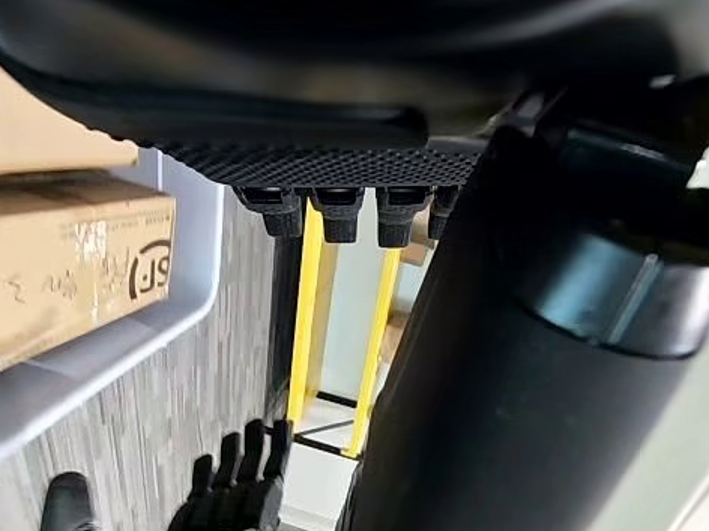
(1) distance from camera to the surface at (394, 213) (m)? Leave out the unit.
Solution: 0.144
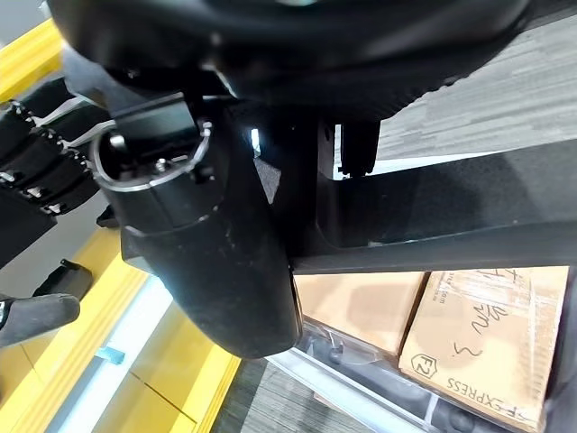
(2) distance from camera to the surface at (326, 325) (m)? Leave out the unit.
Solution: 0.480
